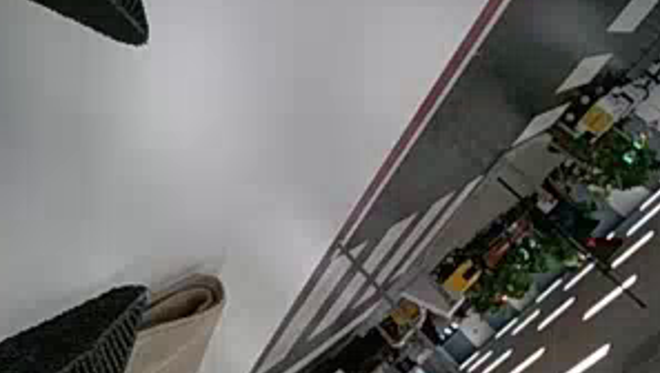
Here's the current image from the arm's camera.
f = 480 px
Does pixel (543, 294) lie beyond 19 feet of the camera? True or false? True
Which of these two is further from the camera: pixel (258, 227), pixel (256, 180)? Pixel (258, 227)
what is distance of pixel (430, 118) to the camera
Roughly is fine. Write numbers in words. Eleven feet
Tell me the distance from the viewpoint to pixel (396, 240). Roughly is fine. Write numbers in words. Eighteen feet
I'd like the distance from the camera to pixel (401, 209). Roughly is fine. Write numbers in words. Fifteen feet
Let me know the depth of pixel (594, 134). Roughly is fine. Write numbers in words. Twenty-six feet
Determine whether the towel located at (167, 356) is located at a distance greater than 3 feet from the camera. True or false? False
